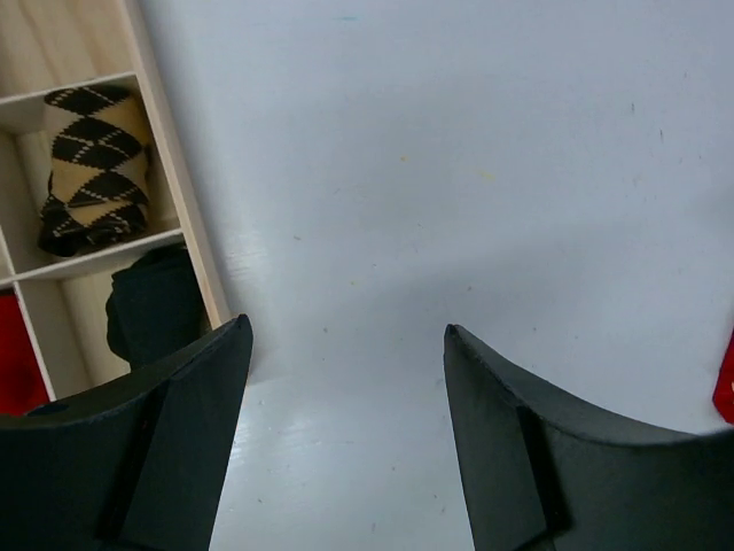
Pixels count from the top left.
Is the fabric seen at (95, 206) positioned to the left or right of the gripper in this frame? left
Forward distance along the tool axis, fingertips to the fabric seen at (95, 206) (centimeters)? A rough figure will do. 13
